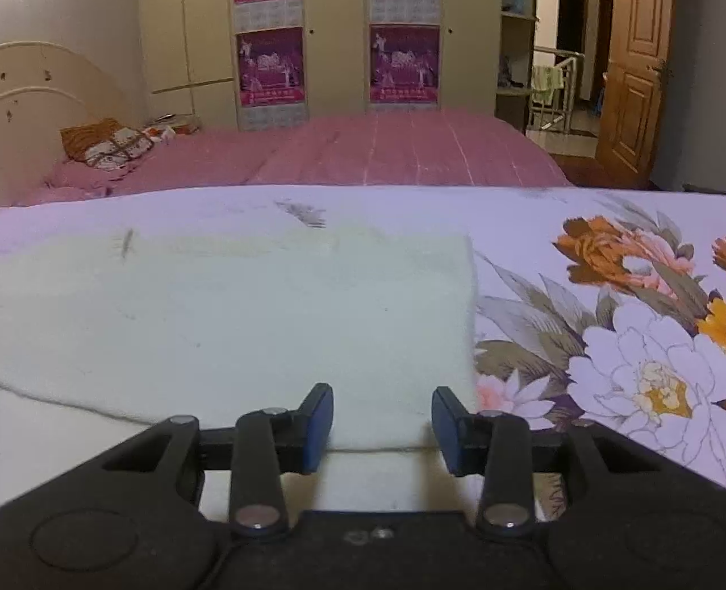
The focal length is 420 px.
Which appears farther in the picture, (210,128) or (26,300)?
(210,128)

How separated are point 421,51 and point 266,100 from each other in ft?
2.971

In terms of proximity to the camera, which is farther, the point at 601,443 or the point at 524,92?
the point at 524,92

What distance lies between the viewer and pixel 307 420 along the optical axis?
10.1 centimetres

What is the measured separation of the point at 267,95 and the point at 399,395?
236.2 cm

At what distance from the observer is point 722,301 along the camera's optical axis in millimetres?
228

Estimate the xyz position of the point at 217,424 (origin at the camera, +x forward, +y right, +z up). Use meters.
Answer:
(0.161, -0.060, -0.053)

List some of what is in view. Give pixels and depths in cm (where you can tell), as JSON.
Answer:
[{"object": "wooden door", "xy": [635, 62], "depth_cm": 203.7}, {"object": "pink bed", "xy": [371, 153], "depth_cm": 126.6}, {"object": "cream headboard", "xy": [14, 102]}]

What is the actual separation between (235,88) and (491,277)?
2340mm

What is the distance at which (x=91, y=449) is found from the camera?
15.4 cm

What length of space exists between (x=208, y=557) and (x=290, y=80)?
7.963ft

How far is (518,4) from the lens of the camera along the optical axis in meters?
1.999

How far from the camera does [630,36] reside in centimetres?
202.3

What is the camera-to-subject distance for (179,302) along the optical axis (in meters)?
0.239

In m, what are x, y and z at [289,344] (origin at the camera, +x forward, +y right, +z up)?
(0.209, -0.037, -0.025)

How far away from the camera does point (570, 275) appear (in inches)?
10.28

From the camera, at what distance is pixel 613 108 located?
8.080 ft

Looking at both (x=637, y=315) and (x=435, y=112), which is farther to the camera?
(x=435, y=112)
